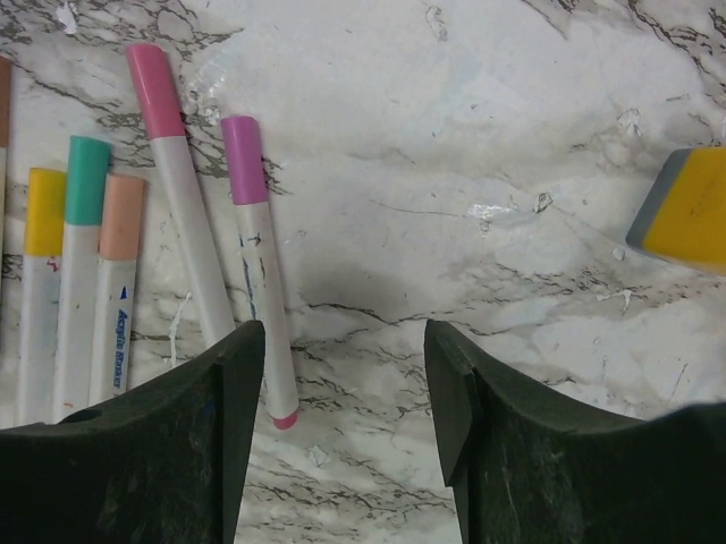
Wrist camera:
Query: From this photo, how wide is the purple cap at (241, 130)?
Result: roughly 0.012 m
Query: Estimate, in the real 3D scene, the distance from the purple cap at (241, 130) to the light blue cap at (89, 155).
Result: roughly 0.053 m
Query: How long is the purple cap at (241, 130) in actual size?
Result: roughly 0.030 m
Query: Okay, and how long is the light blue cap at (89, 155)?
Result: roughly 0.030 m
